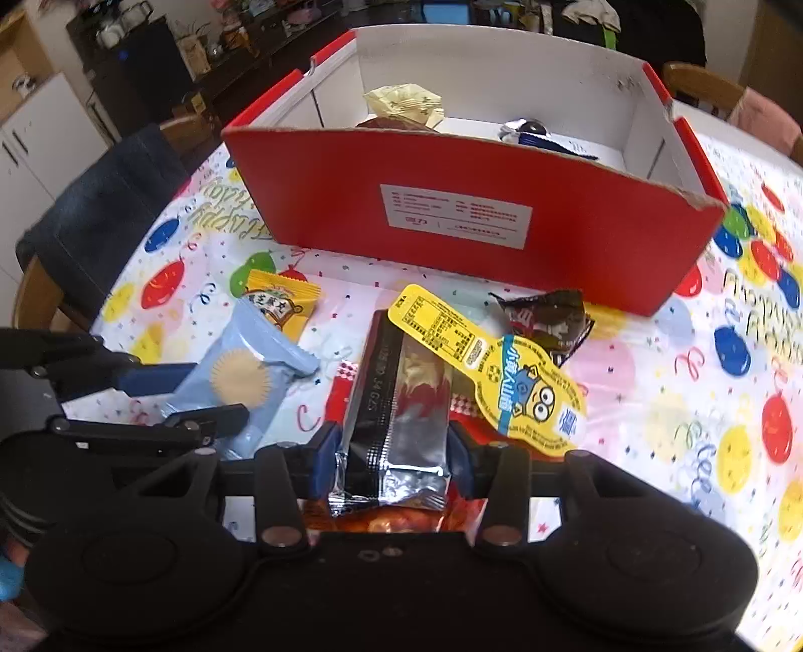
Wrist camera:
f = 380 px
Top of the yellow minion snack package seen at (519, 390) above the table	1.9 inches
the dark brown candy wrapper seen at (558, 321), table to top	1.9 inches
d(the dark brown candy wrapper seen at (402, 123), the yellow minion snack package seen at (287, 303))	6.6 inches
